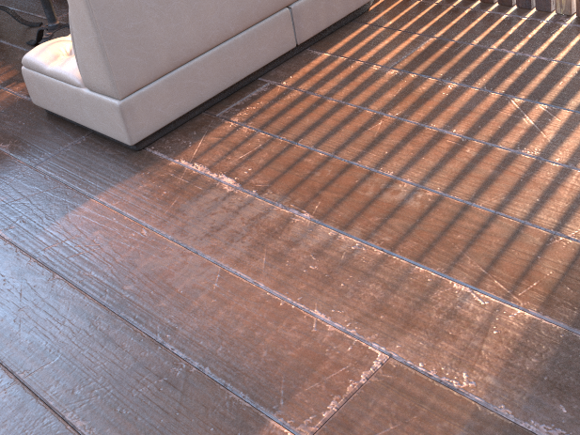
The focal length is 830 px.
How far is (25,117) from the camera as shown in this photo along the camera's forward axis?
3702mm

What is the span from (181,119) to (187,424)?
155 cm

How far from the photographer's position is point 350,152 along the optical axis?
2.99 metres

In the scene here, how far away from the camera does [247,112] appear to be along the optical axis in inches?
133

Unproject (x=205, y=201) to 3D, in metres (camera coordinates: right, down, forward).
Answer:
(-0.29, -0.06, 2.90)

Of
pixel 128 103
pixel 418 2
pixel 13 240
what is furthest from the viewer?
pixel 418 2

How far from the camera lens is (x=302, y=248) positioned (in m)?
2.59

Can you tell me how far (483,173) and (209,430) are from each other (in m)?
1.25

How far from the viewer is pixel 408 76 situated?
3380 mm

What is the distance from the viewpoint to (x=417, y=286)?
237cm

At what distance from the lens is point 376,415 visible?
80.2 inches

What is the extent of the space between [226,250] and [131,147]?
2.77ft

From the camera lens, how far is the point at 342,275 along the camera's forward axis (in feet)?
8.06

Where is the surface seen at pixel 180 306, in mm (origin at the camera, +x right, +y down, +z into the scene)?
(-319, 258, 2474)

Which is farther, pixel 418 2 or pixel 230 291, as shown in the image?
pixel 418 2

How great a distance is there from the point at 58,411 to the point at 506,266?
49.9 inches

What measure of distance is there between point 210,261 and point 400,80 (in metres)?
1.24

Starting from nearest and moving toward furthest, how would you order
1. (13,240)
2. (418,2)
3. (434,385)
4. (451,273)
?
1. (434,385)
2. (451,273)
3. (13,240)
4. (418,2)

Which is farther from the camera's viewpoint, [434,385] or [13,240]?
[13,240]

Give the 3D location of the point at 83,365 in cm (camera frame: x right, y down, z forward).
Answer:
(-57, 41, 234)

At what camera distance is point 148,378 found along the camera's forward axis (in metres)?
2.26

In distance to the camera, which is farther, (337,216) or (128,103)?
(128,103)

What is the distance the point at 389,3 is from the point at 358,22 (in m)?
0.24
